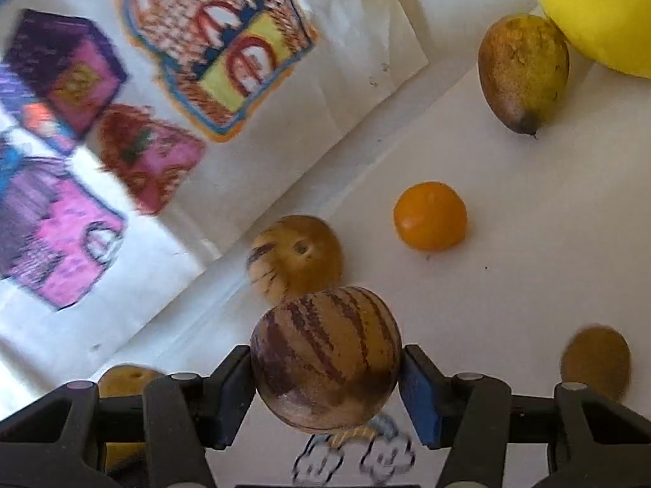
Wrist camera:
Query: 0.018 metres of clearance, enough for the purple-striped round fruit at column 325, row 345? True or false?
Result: False.
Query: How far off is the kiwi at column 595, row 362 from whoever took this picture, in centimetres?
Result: 14.0
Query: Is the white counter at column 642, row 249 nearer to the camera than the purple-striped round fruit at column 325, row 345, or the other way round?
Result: purple-striped round fruit
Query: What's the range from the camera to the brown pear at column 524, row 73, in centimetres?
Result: 21.9
